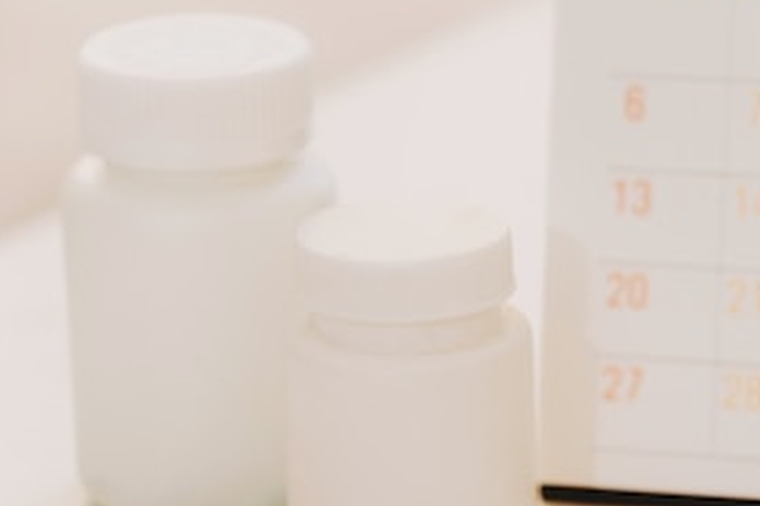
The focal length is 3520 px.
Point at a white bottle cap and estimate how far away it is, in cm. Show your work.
Position in the image: (195, 92)
Edges: (82, 98), (311, 87)
Apparent size = sqrt((311 - 82)^2 + (98 - 87)^2) = 229 px
Actual size: about 4.6 cm
Depth = focal length * actual size / apparent size = 3520 * 4.6 / 229 = 70.7 cm
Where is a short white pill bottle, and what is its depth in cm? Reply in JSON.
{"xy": [187, 265], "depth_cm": 70.8}
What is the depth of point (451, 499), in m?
0.69
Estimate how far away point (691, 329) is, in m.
0.72
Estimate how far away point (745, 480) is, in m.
0.73
